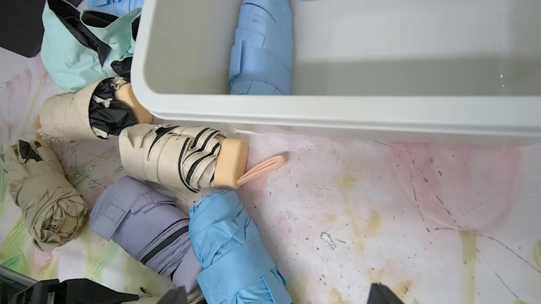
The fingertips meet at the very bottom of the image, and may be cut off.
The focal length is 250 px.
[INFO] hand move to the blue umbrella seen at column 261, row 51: left by 1 in; up by 3 in; forward by 7 in
